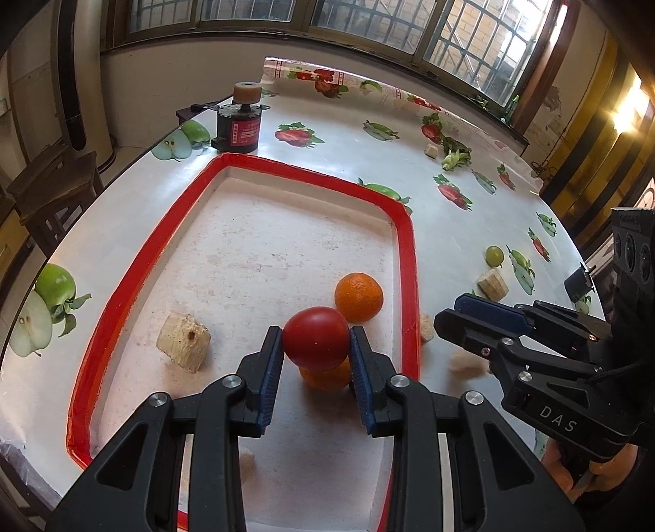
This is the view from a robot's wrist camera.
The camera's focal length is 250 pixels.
For the red tomato at <317, 335>, the width is 3 cm.
From where the picture was taken, the red tomato at <317, 335> is about 11 cm away.
